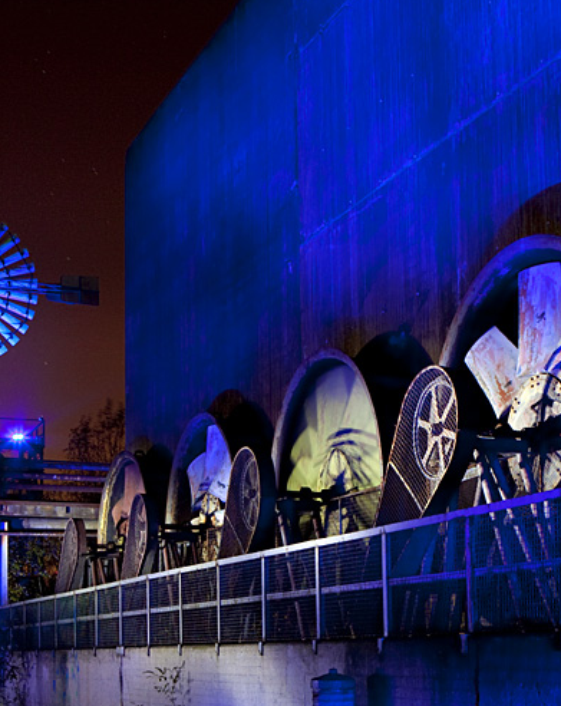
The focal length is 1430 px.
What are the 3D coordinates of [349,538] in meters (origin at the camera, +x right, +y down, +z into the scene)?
(0.69, 1.87, 14.35)

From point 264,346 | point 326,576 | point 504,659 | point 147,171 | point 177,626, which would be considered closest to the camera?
point 504,659

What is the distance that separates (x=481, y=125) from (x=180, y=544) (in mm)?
12234

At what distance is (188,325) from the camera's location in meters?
28.2

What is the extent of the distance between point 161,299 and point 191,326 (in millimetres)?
2341

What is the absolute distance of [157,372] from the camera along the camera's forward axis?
99.5ft

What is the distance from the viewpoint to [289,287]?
23.0 m

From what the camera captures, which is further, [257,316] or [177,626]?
[257,316]

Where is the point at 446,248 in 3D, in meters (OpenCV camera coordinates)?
(2.11, -1.32, 18.09)

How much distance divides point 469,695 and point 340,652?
2.57 meters

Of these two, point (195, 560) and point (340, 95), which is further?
point (195, 560)

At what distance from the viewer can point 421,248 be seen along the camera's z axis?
18720 mm

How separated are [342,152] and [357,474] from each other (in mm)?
4783

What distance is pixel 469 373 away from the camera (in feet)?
55.2

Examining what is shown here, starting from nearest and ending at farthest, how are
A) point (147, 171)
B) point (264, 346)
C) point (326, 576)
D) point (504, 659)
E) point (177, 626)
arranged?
point (504, 659) → point (326, 576) → point (177, 626) → point (264, 346) → point (147, 171)

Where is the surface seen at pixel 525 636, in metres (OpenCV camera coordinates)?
(1.86, 2.15, 10.84)

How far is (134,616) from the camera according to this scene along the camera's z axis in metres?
21.1

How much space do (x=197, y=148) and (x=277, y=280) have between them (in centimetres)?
570

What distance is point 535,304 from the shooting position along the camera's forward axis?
15682mm

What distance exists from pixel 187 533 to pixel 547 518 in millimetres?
15743

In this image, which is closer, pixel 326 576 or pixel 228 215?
pixel 326 576

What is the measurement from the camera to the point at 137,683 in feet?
68.2

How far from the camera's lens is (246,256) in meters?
25.0
